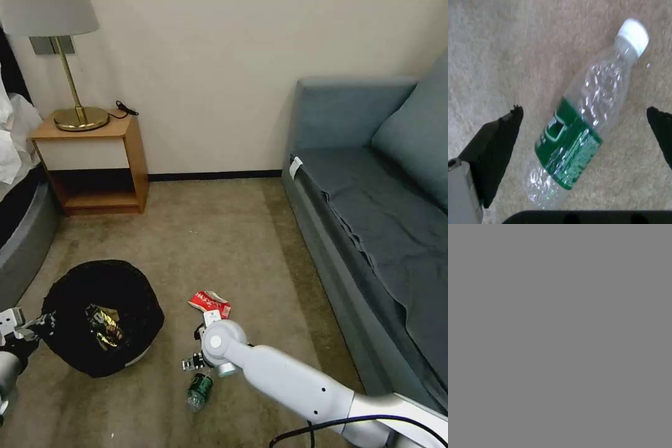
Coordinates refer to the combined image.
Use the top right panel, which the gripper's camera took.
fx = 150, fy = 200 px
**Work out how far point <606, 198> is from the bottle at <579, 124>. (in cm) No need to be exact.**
Roughly 12 centimeters.

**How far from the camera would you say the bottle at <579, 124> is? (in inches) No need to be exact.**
Roughly 6 inches.

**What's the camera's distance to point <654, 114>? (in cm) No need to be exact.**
Roughly 11 centimeters.

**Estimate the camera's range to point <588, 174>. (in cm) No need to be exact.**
Roughly 22 centimeters.

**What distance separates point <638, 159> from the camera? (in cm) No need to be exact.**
Roughly 20 centimeters.

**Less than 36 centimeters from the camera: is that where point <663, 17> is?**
Yes.

